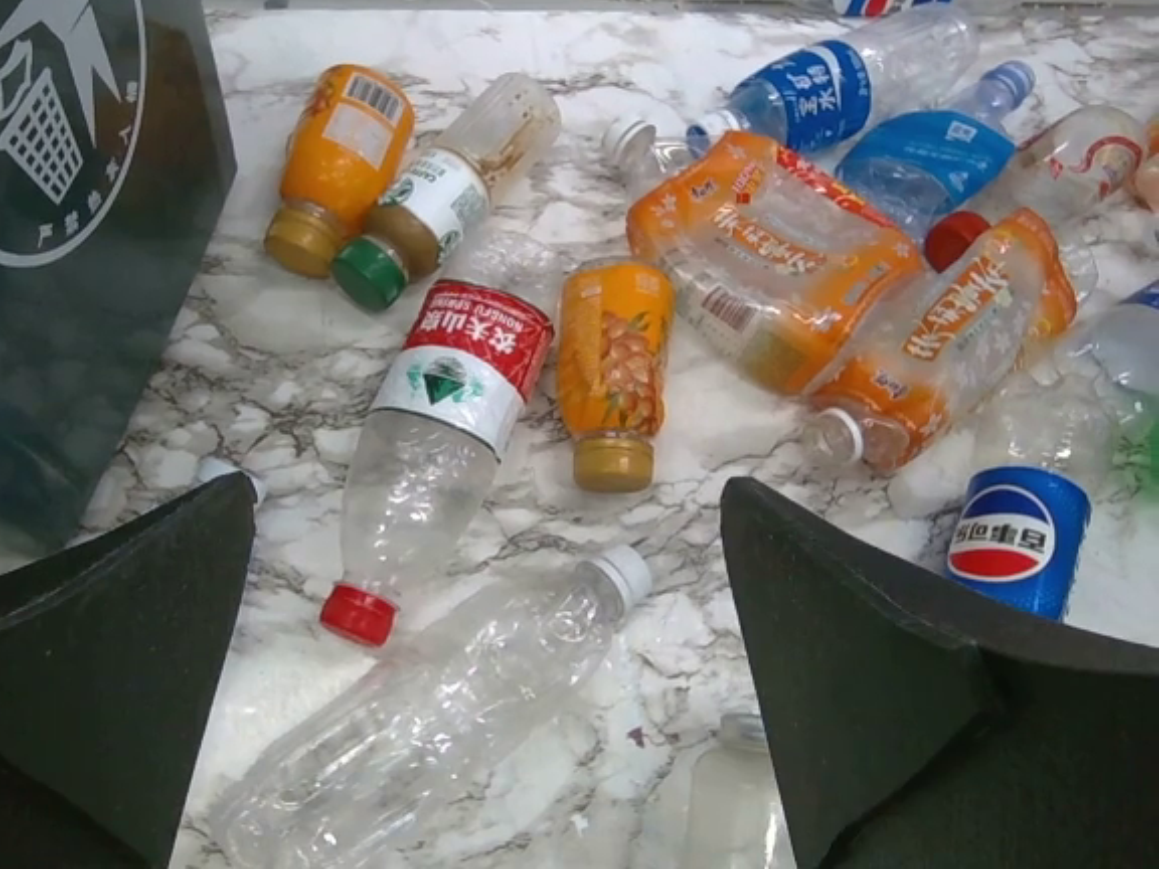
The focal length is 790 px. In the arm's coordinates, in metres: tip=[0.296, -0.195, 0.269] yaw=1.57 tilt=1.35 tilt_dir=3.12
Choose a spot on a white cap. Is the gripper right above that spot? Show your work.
White cap: at (620, 562)
Where the gripper would land: (456, 678)
Offset right in the image ~ 0.076 m
Offset up in the image ~ 0.050 m
Image right, in the arm's axes = (cos(yaw), sin(yaw)) = (cos(1.57), sin(1.57)) = (0.001, 1.000)
Image up, in the arm's axes = (-sin(yaw), cos(yaw)) = (-1.000, 0.001)
Move = offset right * image right + offset up * image up = 0.076 * (0.001, 1.000) + 0.050 * (-1.000, 0.001) = (-0.050, 0.076) m
New position = tip + move = (0.296, -0.195) + (-0.050, 0.076) = (0.246, -0.119) m
Distance to move = sqrt((-0.050)**2 + 0.076**2) = 0.091 m
Lined up (within 0.02 m)? 0.091 >= 0.02, so no
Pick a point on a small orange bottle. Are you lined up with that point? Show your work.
Small orange bottle: at (351, 135)
Where the gripper would land: (456, 678)
Offset right in the image ~ -0.071 m
Offset up in the image ~ 0.278 m
Image right, in the arm's axes = (cos(yaw), sin(yaw)) = (cos(1.57), sin(1.57)) = (0.001, 1.000)
Image up, in the arm's axes = (-sin(yaw), cos(yaw)) = (-1.000, 0.001)
Move = offset right * image right + offset up * image up = -0.071 * (0.001, 1.000) + 0.278 * (-1.000, 0.001) = (-0.278, -0.071) m
New position = tip + move = (0.296, -0.195) + (-0.278, -0.071) = (0.018, -0.266) m
Distance to move = sqrt((-0.278)**2 + (-0.071)**2) = 0.287 m
Lined up (within 0.02 m)? 0.287 >= 0.02, so no
